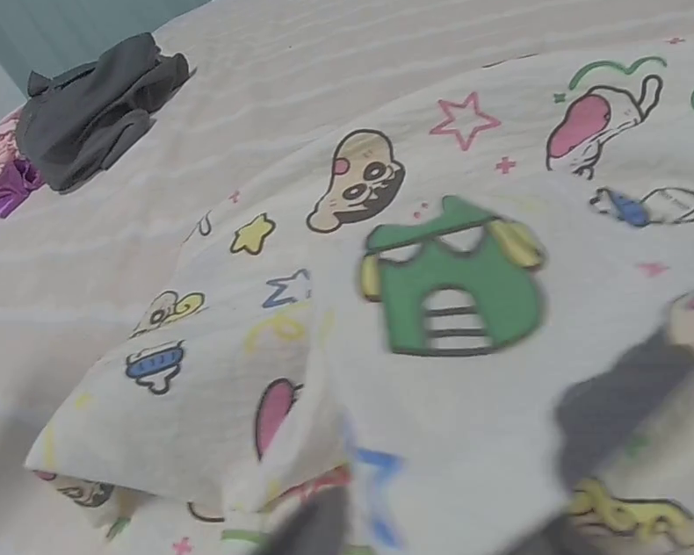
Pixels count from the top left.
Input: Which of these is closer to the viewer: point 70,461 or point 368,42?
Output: point 70,461
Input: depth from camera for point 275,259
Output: 195 mm
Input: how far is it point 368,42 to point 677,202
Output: 381 mm
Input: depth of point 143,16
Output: 1646 mm
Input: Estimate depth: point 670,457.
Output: 89 mm
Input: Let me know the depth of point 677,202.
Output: 115 mm
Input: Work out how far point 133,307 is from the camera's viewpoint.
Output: 280 mm
